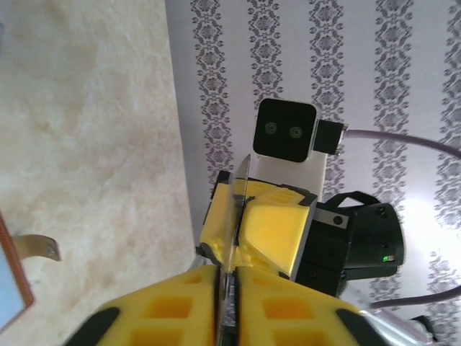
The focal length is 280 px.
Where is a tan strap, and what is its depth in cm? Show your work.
Location: (29, 245)
Edge pixels: (36, 256), (37, 235)
Apparent size = √((37 − 36)² + (256 − 235)²) = 21 px
Real size ≈ 2.0 cm
Distance from the camera = focal length × real size ÷ apparent size = 280 × 2.0 ÷ 21 = 26.7 cm
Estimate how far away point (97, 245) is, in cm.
35.9
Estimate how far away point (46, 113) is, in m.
0.289
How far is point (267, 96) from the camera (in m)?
0.675
